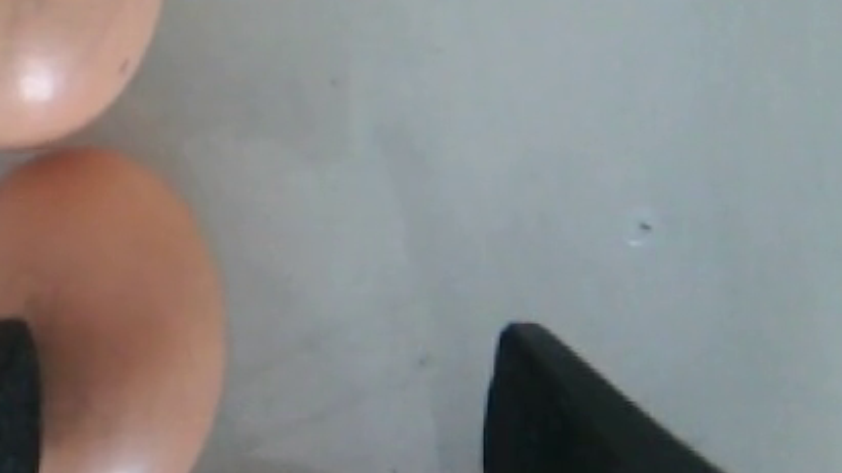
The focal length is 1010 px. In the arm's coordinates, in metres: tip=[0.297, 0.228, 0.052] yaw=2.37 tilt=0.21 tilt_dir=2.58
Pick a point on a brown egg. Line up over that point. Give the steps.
Brown egg: at (80, 246)
Where the gripper would land: (201, 214)
Error right in the image ≈ -0.020 m
Error up in the image ≈ 0.011 m (measured parallel to the ground, though from here the point appears below the landing spot)
Image right, in the arm's axes = (cos(yaw), sin(yaw)) = (cos(2.37), sin(2.37)) = (-0.717, 0.697)
Image up, in the arm's axes = (-sin(yaw), cos(yaw)) = (-0.697, -0.717)
Move = error right × image right + error up × image up = -0.020 × (-0.717, 0.697) + 0.011 × (-0.697, -0.717) = (0.007, -0.022) m
Target = tip + move = (0.297, 0.228) + (0.007, -0.022) = (0.304, 0.206) m
Length of the move = √(0.007² + (-0.022)²) = 0.023 m
Lined up to begin with (within 0.02 m)? 0.023 ≥ 0.02, so no
